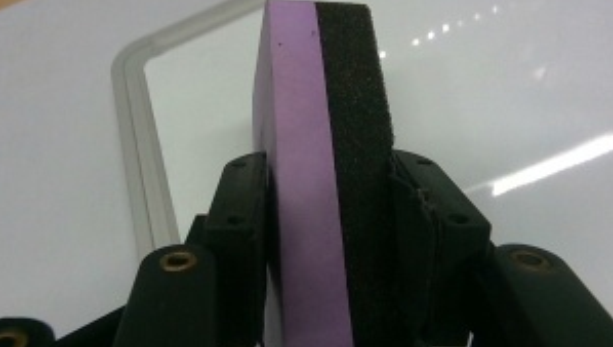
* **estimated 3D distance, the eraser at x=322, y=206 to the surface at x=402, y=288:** 0.9in
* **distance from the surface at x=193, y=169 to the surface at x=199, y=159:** 0.2in
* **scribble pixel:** not in this picture
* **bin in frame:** no
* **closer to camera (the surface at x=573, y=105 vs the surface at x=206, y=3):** the surface at x=573, y=105
